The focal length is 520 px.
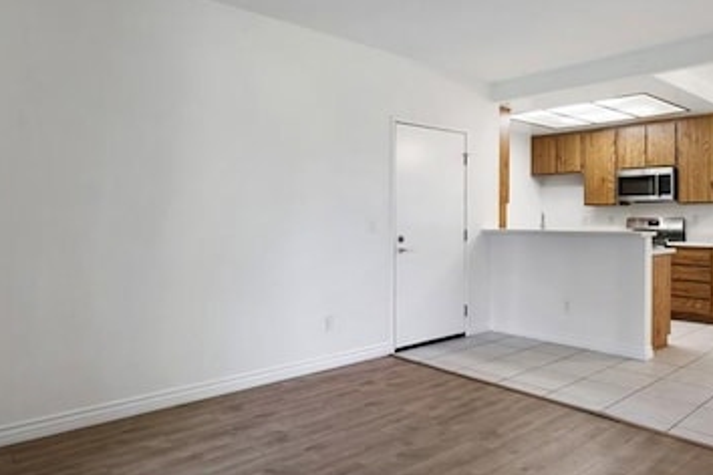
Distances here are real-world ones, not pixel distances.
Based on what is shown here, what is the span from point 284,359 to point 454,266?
1.90 metres

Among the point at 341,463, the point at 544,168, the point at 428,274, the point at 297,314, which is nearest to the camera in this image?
the point at 341,463

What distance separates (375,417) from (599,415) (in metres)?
1.35

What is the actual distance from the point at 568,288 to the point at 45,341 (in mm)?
3938

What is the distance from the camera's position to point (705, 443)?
2476mm

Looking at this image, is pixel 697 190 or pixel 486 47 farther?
pixel 697 190

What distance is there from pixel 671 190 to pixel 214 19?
5.34 metres

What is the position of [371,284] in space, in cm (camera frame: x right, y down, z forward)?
(18, 40, 452)

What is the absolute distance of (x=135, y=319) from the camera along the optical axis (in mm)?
3503

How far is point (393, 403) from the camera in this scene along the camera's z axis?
3438 mm

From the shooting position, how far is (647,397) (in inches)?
125

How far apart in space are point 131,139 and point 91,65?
45cm

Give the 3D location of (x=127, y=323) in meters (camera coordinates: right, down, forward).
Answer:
(-1.30, 0.50, 3.48)

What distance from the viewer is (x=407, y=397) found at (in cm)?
353

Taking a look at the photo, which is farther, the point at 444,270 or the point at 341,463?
the point at 444,270

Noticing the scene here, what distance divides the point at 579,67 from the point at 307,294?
3.10 metres

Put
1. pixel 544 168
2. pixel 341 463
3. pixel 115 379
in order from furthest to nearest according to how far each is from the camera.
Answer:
pixel 544 168 → pixel 115 379 → pixel 341 463

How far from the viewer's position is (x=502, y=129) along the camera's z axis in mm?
5426

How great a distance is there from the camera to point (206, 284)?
3.72 meters

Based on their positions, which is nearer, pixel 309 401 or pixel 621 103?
pixel 309 401

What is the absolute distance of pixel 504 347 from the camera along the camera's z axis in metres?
4.70

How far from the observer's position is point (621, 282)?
167 inches

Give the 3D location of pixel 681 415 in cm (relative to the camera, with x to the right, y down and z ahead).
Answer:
(197, 108, 285)
